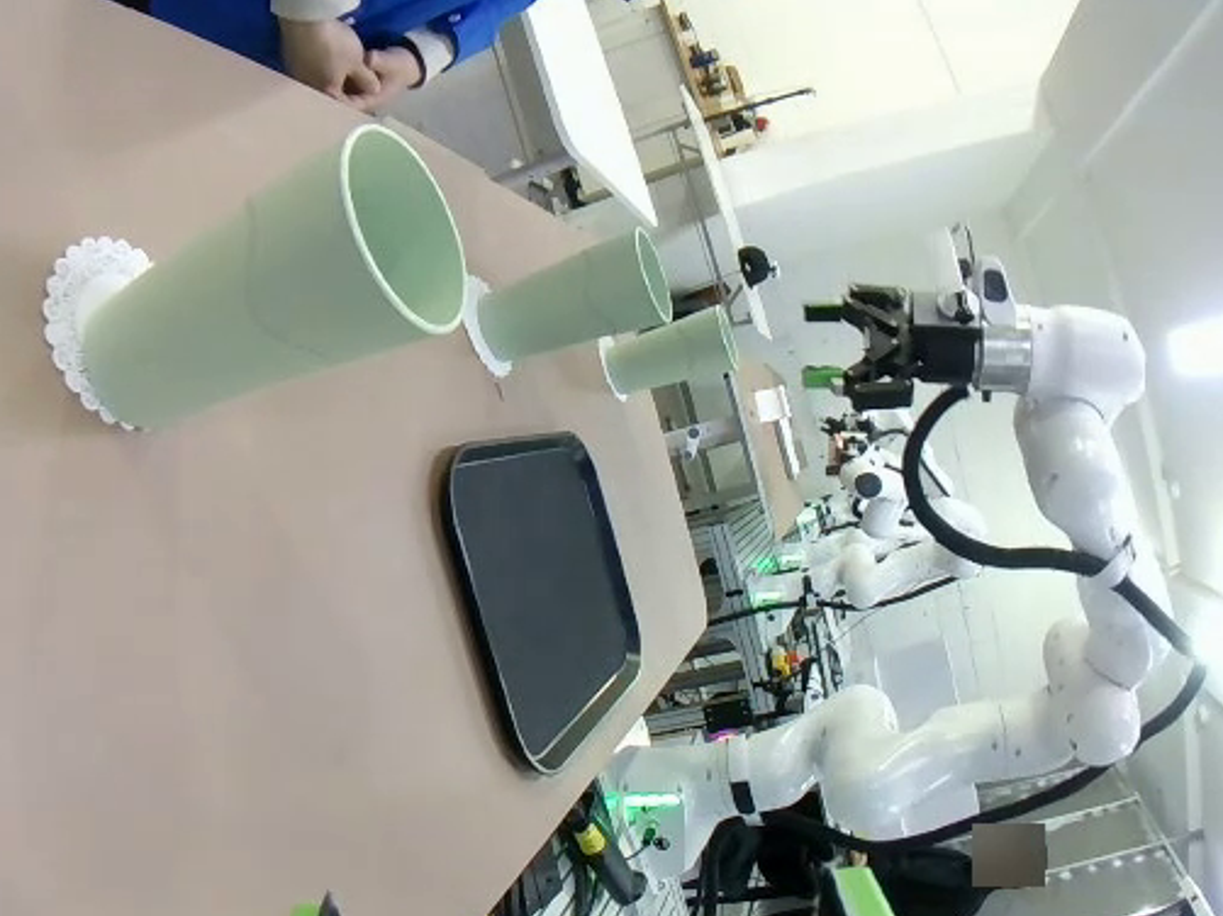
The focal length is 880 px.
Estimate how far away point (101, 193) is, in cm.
35.0
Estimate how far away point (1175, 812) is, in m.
3.930
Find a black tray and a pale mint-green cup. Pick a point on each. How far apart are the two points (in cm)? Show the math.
Black tray: at (549, 607), depth ≈ 76.0 cm
Pale mint-green cup: at (339, 266), depth ≈ 27.8 cm
Gap across the image ≈ 13.4 cm
Depth gap = 76.0 - 27.8 = 48.2 cm
Total distance = √(gap across the image² + depth gap²) = √(13.4² + 48.2²) = 50.0 cm
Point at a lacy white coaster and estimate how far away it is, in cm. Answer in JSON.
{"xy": [96, 266], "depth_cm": 34.3}
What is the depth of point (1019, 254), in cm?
482.0
